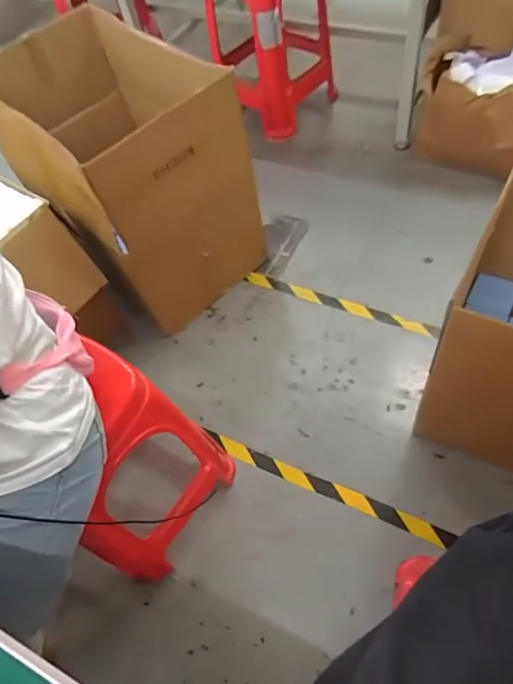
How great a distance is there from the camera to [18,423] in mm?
532

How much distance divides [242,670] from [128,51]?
4.980 feet

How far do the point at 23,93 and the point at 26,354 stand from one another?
4.166ft

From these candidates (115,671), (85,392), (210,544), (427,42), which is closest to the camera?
(85,392)

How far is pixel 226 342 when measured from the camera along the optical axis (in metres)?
1.355

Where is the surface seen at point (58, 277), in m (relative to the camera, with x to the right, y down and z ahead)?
(-0.464, -0.120, 1.168)

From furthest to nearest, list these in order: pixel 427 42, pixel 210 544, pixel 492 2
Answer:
pixel 427 42, pixel 492 2, pixel 210 544

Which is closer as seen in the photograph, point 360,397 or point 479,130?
point 360,397

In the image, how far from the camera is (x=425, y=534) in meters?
0.917

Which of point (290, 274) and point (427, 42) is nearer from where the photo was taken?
point (290, 274)

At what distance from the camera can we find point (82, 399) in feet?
2.028

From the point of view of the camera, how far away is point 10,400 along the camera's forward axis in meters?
0.530

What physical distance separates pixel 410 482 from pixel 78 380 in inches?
29.96

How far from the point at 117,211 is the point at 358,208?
0.810 m

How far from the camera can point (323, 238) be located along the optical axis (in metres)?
1.542

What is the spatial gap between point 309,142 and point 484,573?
192.2 centimetres

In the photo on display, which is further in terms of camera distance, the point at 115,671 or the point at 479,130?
the point at 479,130

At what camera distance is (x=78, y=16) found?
142.0cm

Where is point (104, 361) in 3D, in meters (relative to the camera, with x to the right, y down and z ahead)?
(-0.240, 0.049, 0.752)

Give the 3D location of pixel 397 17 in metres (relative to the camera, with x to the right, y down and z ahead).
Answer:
(0.549, -1.164, 2.000)

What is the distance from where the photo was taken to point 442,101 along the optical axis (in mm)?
1504

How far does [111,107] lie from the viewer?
156.1 cm

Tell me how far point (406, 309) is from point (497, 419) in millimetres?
563
